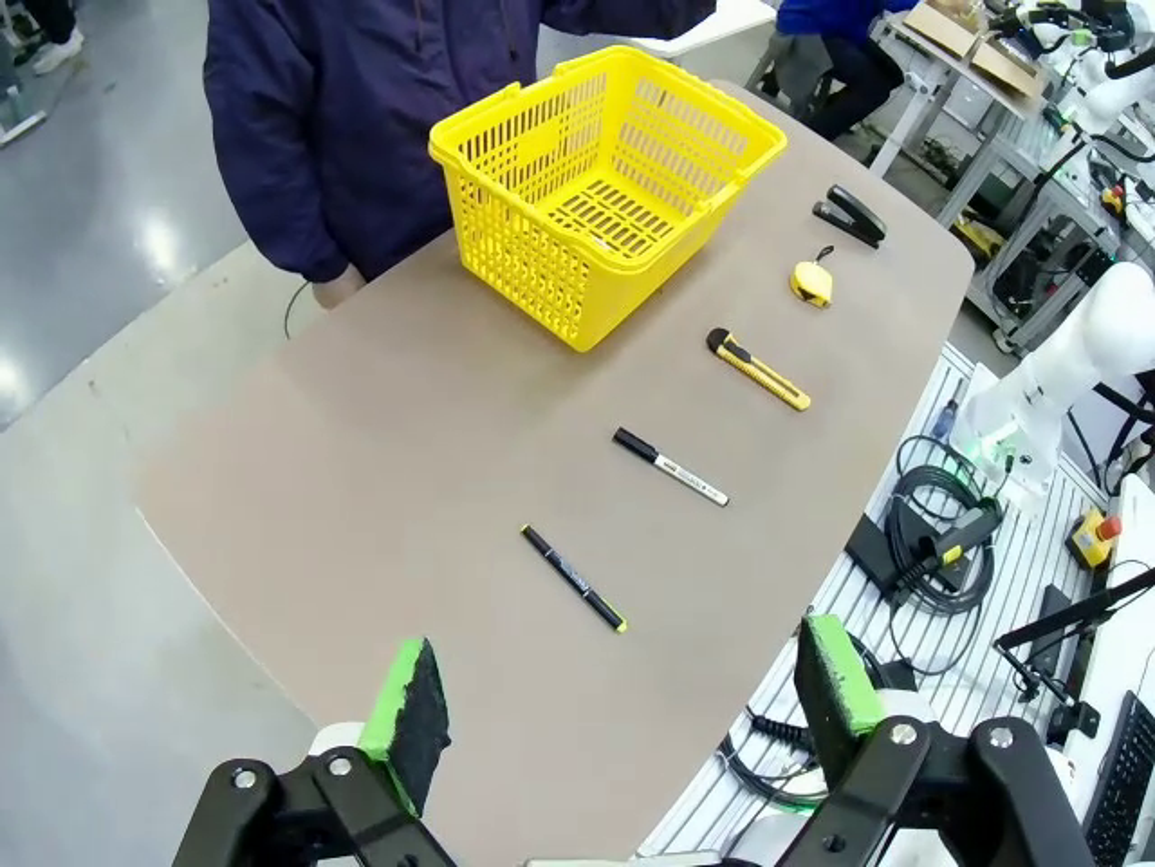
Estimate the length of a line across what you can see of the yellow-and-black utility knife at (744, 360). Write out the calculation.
Physical span ≈ 14.3 cm
Edge pixels: (710, 333), (804, 410)
Span in pixels = √((804 - 710)² + (410 - 333)²) = 122 px
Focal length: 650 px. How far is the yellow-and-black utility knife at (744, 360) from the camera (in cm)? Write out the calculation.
Depth = focal length · physical span / span in pixels = 650 · 14.3 / 122 = 76.2 cm
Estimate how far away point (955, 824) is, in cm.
8.5
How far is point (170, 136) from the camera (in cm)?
201.5
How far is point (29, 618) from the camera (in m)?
1.182
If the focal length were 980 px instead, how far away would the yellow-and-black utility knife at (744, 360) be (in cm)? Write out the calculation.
Depth = focal length · physical span / span in pixels = 980 · 14.3 / 122 = 114.9 cm
